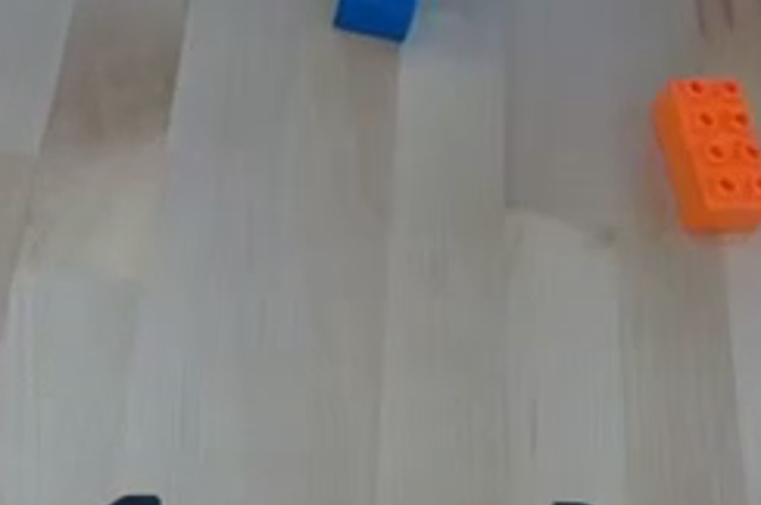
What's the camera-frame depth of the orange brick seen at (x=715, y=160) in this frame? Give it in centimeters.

I'd estimate 41.4 cm.

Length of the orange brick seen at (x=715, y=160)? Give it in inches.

Roughly 2.7 in at its longest.

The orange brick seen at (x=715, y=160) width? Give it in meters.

I'd say 0.036 m.

